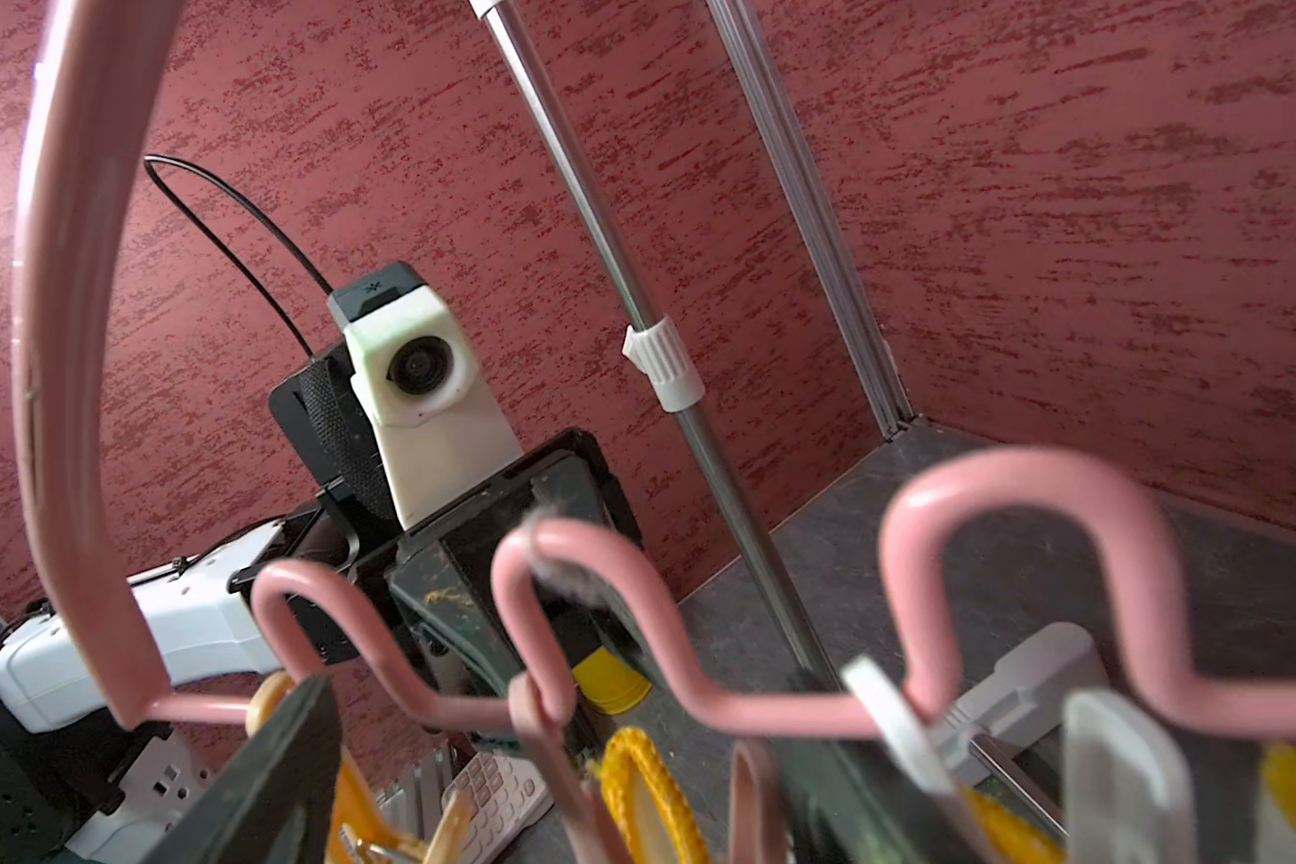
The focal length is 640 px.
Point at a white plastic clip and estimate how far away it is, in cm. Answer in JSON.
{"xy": [656, 350], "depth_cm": 37.5}
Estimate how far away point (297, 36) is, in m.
0.662
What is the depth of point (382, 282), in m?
0.205
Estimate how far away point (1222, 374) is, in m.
0.508
